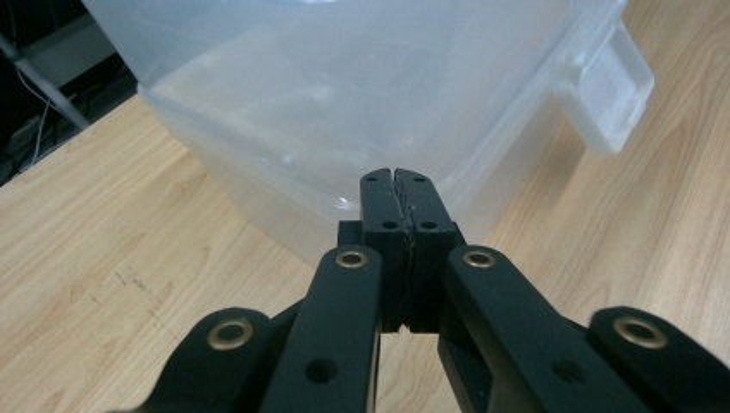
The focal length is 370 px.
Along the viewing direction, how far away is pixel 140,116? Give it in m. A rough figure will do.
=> 0.38 m
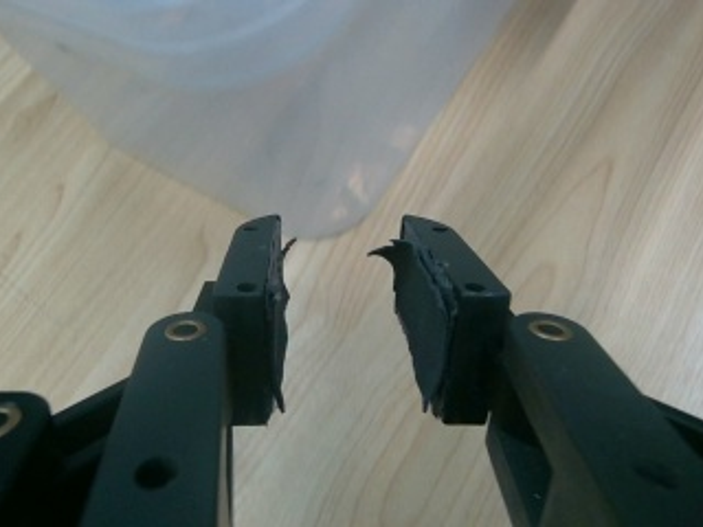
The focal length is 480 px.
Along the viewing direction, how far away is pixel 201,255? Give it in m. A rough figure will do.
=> 0.20 m
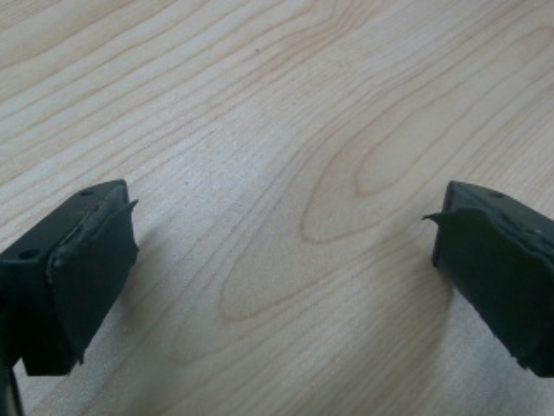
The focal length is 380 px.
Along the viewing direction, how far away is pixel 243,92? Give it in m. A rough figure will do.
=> 0.12 m
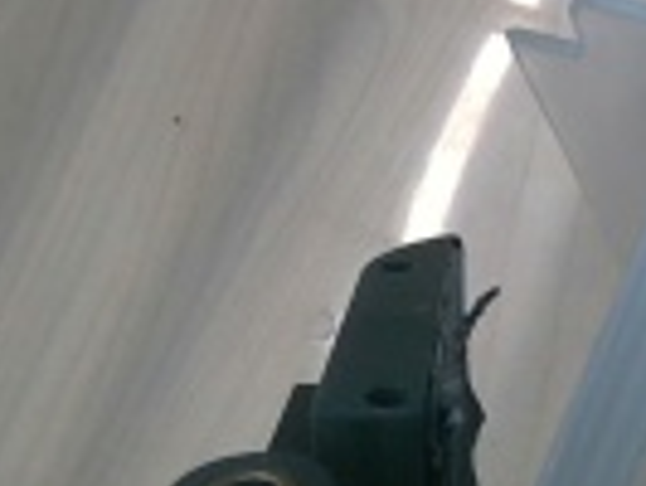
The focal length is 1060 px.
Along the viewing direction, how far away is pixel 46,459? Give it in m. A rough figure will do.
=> 0.20 m
